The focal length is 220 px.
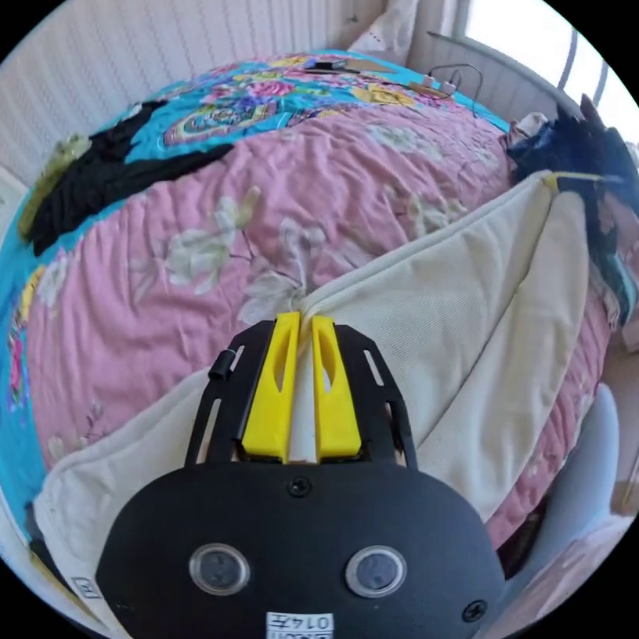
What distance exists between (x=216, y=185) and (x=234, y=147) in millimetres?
139

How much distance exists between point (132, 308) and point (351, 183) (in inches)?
16.67

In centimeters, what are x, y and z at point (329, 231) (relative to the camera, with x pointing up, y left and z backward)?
(13.6, -1.6, -32.5)

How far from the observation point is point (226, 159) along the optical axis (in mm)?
370

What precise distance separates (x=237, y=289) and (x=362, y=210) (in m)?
0.24

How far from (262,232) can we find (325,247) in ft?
0.32

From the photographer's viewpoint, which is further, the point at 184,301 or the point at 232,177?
the point at 232,177

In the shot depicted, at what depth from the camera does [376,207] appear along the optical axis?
34.3cm

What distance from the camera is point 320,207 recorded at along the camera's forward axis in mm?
335

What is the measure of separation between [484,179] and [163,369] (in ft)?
2.54

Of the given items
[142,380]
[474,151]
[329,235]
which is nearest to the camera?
[142,380]

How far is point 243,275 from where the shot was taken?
0.960 feet

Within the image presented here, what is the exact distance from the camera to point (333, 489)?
1.86 inches

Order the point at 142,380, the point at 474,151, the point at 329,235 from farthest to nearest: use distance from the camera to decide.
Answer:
the point at 474,151 → the point at 329,235 → the point at 142,380

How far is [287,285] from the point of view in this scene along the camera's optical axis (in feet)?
0.96

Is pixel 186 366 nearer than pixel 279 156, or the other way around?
pixel 186 366

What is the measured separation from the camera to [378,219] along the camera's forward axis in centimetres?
33.7

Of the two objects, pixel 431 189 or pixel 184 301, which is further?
pixel 431 189

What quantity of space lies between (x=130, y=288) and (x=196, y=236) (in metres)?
0.14

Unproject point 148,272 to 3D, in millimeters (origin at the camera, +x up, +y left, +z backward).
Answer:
(73, 270, -280)

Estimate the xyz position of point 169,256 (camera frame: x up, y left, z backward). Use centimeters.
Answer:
(9.9, 23.5, -28.9)

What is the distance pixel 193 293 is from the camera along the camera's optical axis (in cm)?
27.6

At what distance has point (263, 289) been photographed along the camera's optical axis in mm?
289
